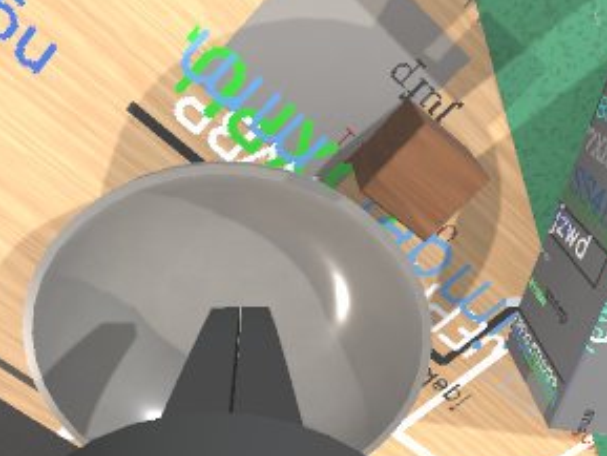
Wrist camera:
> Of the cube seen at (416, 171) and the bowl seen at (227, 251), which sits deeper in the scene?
bowl
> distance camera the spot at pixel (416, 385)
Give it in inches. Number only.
8.8
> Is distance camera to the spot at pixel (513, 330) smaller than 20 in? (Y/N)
Y
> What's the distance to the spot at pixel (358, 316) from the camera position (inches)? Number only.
9.4
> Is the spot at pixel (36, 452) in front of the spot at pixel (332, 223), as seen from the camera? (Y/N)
N
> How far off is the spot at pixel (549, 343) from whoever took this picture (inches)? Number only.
8.8
